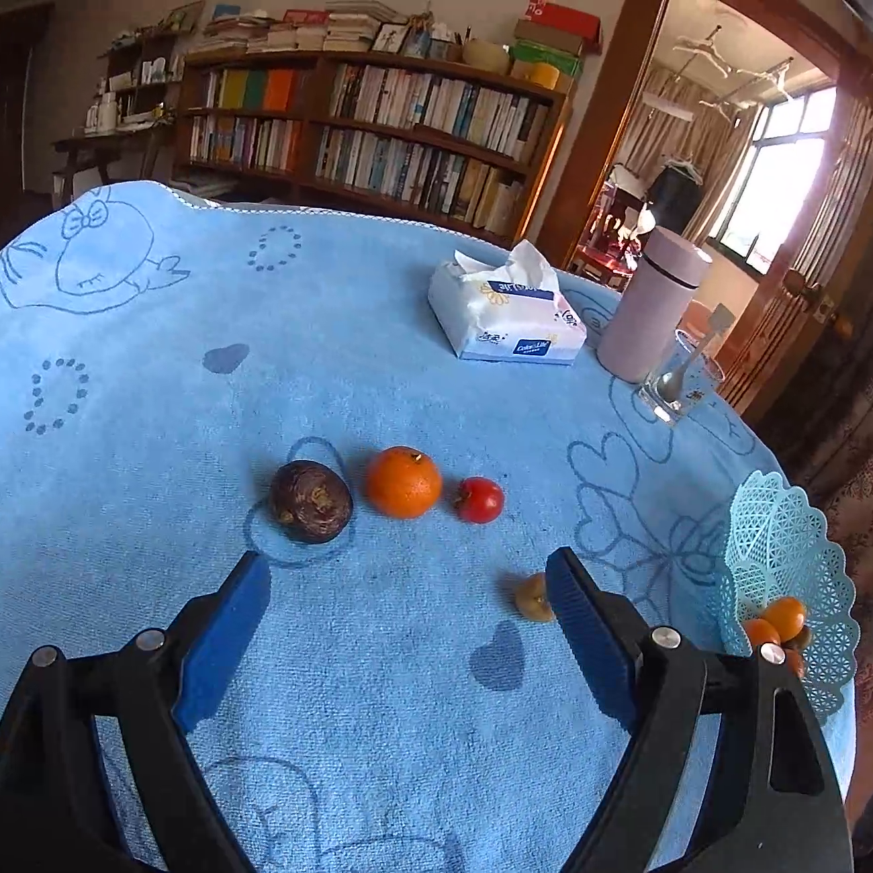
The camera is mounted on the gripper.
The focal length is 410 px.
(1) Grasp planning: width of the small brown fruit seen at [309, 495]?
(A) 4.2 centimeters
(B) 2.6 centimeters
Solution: A
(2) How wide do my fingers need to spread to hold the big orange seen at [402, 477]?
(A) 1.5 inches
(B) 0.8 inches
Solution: A
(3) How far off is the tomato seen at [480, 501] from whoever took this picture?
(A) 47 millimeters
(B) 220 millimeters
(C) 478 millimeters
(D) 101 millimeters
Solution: B
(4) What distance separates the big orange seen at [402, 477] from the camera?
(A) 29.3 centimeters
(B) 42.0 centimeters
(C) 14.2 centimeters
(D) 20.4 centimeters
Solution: D
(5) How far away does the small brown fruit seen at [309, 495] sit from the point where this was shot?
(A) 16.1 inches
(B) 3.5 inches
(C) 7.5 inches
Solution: C
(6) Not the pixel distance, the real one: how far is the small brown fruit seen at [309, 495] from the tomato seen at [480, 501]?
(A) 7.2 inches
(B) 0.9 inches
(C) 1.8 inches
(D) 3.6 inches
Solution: D
